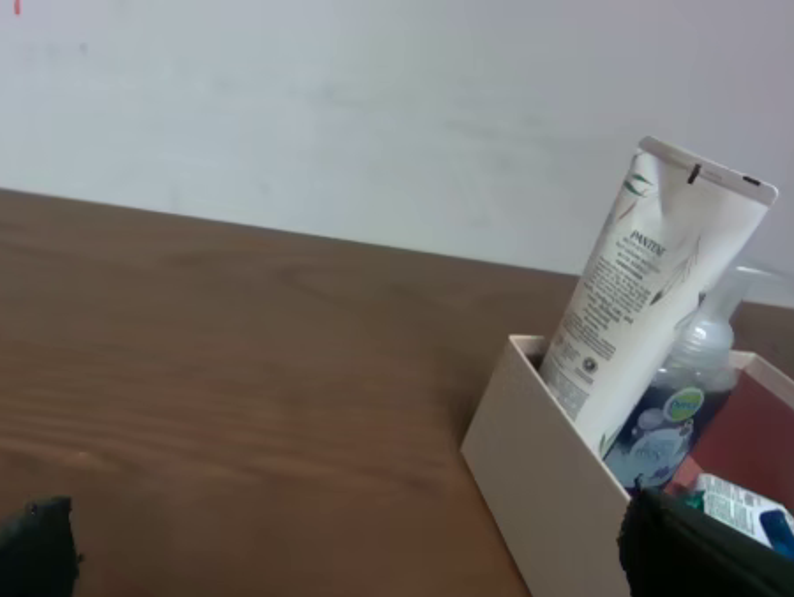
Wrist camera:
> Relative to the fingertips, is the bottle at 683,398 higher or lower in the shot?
higher
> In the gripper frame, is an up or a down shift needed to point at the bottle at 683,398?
down
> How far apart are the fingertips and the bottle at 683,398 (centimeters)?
29.1
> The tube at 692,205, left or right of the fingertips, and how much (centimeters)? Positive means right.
+15.3
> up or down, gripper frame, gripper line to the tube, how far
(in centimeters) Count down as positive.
-0.9
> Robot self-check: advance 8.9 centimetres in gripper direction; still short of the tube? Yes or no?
yes
